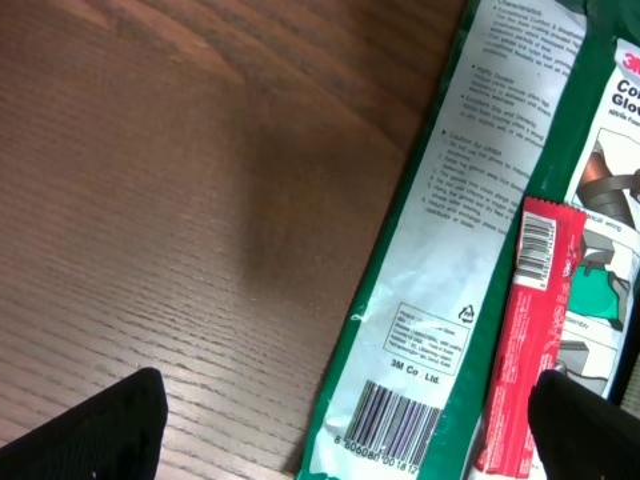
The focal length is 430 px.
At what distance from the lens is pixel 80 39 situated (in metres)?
0.190

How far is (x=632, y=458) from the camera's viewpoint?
6.1 cm

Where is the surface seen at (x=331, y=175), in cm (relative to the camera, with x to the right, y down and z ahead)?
(0.6, -3.0, 19.9)

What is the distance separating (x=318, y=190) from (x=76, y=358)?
12.8 centimetres

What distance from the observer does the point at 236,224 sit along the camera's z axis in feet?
0.644

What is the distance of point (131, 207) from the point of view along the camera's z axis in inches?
7.60

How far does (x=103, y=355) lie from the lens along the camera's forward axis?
0.193m

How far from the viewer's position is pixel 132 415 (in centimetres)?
8.5

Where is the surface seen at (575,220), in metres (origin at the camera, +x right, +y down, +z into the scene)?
(0.118, -0.009, 0.192)

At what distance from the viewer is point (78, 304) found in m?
0.192

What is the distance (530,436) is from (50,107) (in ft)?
0.825

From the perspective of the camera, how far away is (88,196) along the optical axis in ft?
0.629

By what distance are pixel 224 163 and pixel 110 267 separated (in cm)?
6.7

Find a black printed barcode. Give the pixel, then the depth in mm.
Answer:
[376,428], 189 mm

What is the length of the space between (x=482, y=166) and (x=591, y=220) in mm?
59
